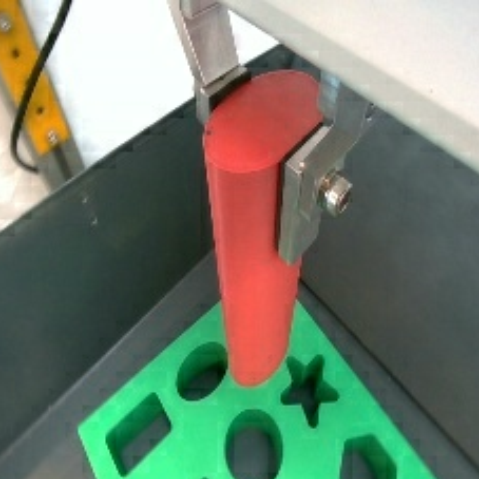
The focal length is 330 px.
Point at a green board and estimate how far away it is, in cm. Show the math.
Location: (195, 471)
Opposite edges: (83, 422), (391, 422)
Span in the image = 391 - 83 = 308 px
True span: about 28.5 cm
Depth = focal length * true span / span in the image = 330 * 28.5 / 308 = 30.5 cm
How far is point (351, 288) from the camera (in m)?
0.393
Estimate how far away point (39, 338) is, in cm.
31.9
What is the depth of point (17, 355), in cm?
30.9
